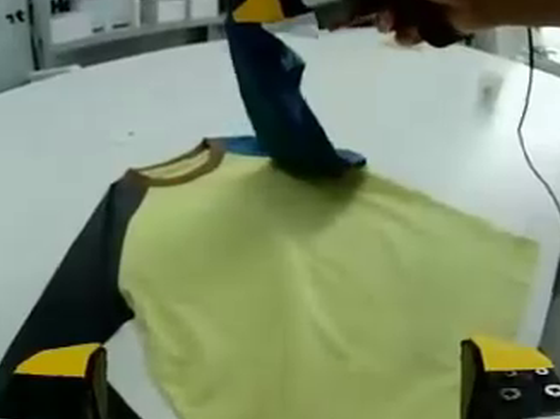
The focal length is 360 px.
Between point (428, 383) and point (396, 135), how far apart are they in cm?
43.3

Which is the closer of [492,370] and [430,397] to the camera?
[492,370]

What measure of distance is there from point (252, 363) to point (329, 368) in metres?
0.053

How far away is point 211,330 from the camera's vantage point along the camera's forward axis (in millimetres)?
256

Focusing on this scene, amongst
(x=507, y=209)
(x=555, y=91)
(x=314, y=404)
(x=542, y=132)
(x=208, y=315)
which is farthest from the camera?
(x=555, y=91)

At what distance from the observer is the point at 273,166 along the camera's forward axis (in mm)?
457

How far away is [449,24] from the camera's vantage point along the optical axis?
0.806ft

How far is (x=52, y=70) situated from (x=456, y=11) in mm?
1510

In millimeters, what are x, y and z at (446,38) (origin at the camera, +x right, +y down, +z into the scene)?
(141, -143, 259)

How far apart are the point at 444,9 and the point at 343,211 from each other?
0.753 feet

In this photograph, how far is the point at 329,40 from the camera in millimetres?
1342

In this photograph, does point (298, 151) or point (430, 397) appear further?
point (298, 151)

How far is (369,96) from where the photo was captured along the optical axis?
2.402ft

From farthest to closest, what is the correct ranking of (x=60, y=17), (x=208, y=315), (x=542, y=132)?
(x=60, y=17), (x=542, y=132), (x=208, y=315)

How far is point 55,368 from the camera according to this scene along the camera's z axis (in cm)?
7.9

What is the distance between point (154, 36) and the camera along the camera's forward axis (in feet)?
8.187

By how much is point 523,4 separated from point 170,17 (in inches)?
96.62

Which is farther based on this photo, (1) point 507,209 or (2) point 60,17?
(2) point 60,17

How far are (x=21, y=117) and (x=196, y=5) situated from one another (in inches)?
80.73

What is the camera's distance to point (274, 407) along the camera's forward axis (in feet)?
0.689

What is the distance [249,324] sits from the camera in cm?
26.4

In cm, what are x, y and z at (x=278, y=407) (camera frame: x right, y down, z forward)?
(-0.1, 12.9, 21.0)

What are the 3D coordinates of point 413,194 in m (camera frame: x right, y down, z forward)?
(0.159, -0.017, 0.414)
